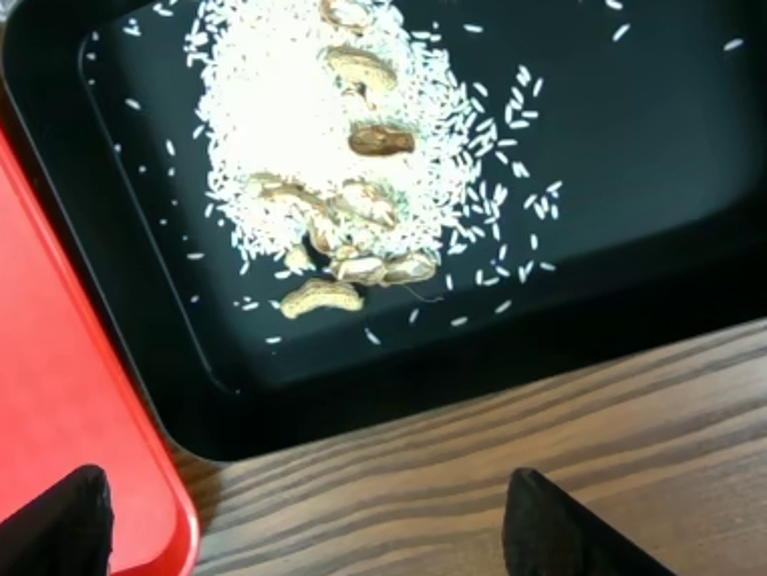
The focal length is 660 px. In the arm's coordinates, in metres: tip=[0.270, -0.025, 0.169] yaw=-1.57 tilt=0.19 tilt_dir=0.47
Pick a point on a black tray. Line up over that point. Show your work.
Black tray: pixel (729, 158)
Where the gripper would land: (346, 236)
Error right in the image ≈ 0.140 m
Error up in the image ≈ 0.034 m
Image right, in the arm's axes = (cos(yaw), sin(yaw)) = (cos(-1.57), sin(-1.57)) = (0.001, -1.000)
Image up, in the arm's axes = (-sin(yaw), cos(yaw)) = (1.000, 0.001)
Move = error right × image right + error up × image up = 0.140 × (0.001, -1.000) + 0.034 × (1.000, 0.001) = (0.034, -0.140) m
Target = tip + move = (0.270, -0.025) + (0.034, -0.140) = (0.304, -0.165) m
Length of the move = √(0.034² + (-0.140)²) = 0.144 m
Lined up to begin with (within 0.02 m)? 0.144 ≥ 0.02, so no
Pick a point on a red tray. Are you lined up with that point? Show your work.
Red tray: pixel (11, 407)
Where the gripper would land: (346, 236)
Error right in the image ≈ -0.156 m
Error up in the image ≈ -0.089 m
Image right, in the arm's axes = (cos(yaw), sin(yaw)) = (cos(-1.57), sin(-1.57)) = (0.001, -1.000)
Image up, in the arm's axes = (-sin(yaw), cos(yaw)) = (1.000, 0.001)
Move = error right × image right + error up × image up = -0.156 × (0.001, -1.000) + (-0.089) × (1.000, 0.001) = (-0.089, 0.156) m
Target = tip + move = (0.270, -0.025) + (-0.089, 0.156) = (0.181, 0.131) m
Length of the move = √((-0.089)² + 0.156²) = 0.180 m
Lined up (within 0.02 m)? 0.180 ≥ 0.02, so no
